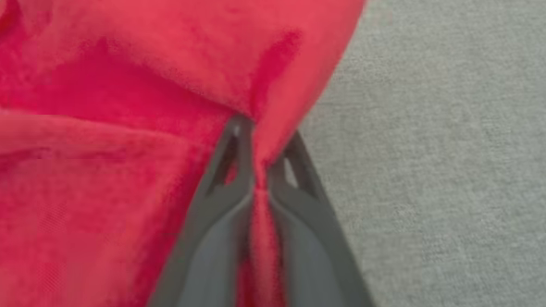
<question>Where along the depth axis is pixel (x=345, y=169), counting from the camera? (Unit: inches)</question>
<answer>approx. 7.1 inches</answer>
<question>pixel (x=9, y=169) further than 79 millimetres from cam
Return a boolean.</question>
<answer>true</answer>
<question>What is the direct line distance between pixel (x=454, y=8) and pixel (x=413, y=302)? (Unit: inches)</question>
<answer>approx. 5.8 inches</answer>
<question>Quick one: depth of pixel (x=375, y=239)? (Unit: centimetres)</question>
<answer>approx. 16.9 centimetres</answer>
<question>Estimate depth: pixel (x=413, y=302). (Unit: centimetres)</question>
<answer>approx. 15.9 centimetres</answer>
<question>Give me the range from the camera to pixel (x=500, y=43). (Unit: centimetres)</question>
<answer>approx. 21.7 centimetres</answer>
